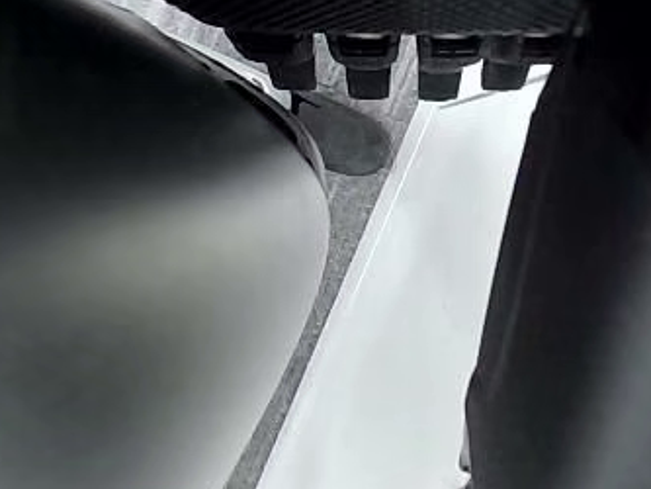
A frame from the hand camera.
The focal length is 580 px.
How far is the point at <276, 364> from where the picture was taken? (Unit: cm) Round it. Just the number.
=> 11
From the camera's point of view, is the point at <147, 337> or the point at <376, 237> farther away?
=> point at <376, 237>
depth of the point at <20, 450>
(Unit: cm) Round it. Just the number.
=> 6
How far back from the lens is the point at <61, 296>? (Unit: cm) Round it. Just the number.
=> 7
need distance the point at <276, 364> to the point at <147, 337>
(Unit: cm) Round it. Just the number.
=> 4
